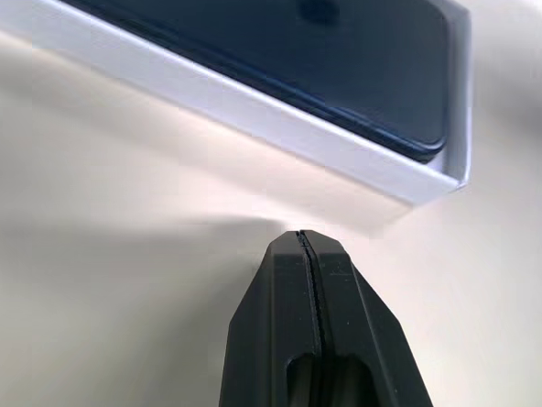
Estimate depth: point 438,127. In meters, please. No need to be exact.

0.14 m

Estimate, in the real 3D scene, the distance from point 331,127 to point 159,234. In meters, please. No need to be exact.

0.06 m

Between point 438,127 and point 290,280, how far is it, in meters? No need to be exact.

0.10 m

Tell me the distance between point 403,203 and point 426,206. In meters, please. No need to be exact.

0.01 m

